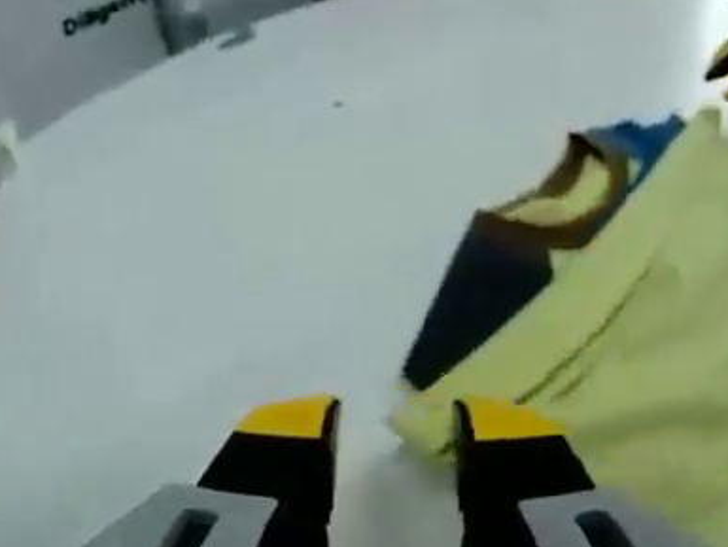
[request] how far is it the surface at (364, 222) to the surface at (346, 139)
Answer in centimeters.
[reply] Around 11.3 centimeters.
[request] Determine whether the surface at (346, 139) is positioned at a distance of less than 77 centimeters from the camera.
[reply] yes
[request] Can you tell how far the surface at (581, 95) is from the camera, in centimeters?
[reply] It's about 33.4 centimeters away.
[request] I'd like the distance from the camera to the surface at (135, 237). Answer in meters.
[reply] 0.294 meters, roughly.
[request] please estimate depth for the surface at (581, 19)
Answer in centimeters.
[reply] Close to 52.5 centimeters.
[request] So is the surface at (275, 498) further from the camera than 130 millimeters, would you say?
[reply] no
